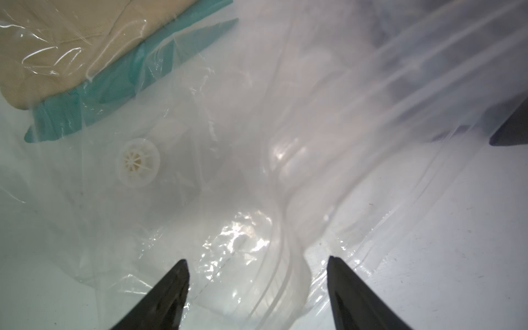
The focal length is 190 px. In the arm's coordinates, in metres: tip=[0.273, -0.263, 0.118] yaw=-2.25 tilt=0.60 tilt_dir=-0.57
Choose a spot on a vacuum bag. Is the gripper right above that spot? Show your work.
Vacuum bag: at (228, 185)
Spot straight below the gripper: (268, 225)
Gap right in the picture ≈ -0.045 m
Gap up in the picture ≈ 0.041 m
Picture right, in the arm's axes = (cos(yaw), sin(yaw)) = (cos(-2.25), sin(-2.25)) = (-0.628, -0.778)
Picture up, in the arm's axes = (-sin(yaw), cos(yaw)) = (0.778, -0.628)
Move = gap right × picture right + gap up × picture up = -0.045 × (-0.628, -0.778) + 0.041 × (0.778, -0.628) = (0.060, 0.009) m
Target = tip + move = (0.273, -0.263) + (0.060, 0.009) = (0.333, -0.254) m
Length of the move = √(0.060² + 0.009²) = 0.061 m
Lined up (within 0.02 m)? 0.061 ≥ 0.02, so no
